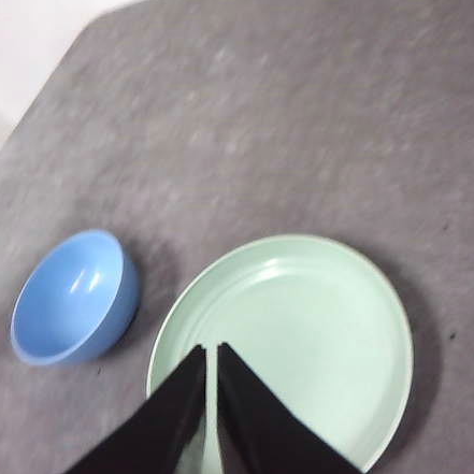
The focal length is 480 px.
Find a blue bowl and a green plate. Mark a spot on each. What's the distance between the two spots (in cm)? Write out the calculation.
Blue bowl: at (75, 304), depth ≈ 50.9 cm
Green plate: at (304, 309), depth ≈ 37.1 cm
Gap across the image ≈ 21.4 cm
Depth gap = 50.9 - 37.1 = 13.8 cm
Distance = √(gap across the image² + depth gap²) = √(21.4² + 13.8²) = 25.5 cm
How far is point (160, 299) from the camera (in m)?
0.46
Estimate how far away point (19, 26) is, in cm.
97.5
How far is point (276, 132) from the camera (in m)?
0.49
